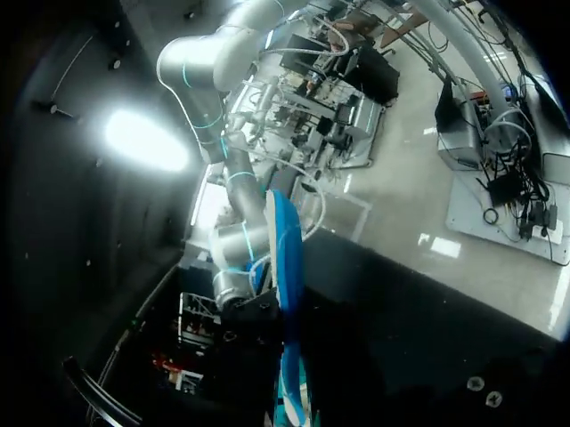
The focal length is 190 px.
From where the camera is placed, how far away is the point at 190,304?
354.5 cm

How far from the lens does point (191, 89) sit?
27.6 cm

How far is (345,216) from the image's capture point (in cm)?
182.9

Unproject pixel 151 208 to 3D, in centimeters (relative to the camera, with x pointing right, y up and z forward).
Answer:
(-336.0, 26.9, 364.4)

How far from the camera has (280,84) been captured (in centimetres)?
153.5

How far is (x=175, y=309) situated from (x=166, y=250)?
6.270 feet

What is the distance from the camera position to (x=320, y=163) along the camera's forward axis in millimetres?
3002

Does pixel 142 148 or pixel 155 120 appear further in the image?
pixel 155 120

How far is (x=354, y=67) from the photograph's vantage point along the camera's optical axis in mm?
1302

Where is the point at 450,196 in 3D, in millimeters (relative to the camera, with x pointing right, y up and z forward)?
(905, 134, 780)

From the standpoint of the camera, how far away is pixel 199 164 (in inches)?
217.64

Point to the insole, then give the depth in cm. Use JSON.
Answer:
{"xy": [285, 268], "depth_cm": 9.2}

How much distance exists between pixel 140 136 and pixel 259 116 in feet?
5.946

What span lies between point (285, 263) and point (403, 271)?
0.930 feet

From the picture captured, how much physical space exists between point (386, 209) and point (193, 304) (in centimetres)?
422.6

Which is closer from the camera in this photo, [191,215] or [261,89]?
[261,89]

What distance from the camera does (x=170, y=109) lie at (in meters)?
2.575

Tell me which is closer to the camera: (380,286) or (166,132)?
(380,286)
